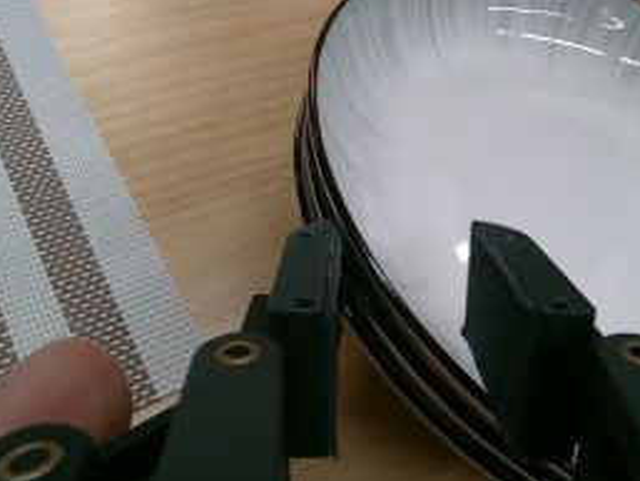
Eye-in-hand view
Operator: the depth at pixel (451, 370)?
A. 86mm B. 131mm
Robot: A
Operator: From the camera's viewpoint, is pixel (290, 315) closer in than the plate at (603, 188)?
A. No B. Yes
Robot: B
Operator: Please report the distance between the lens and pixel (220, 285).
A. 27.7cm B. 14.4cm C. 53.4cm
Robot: B
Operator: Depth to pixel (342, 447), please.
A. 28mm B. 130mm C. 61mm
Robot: B
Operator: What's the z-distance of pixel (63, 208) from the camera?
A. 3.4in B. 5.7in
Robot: B
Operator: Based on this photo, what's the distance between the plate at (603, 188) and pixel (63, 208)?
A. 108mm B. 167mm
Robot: B
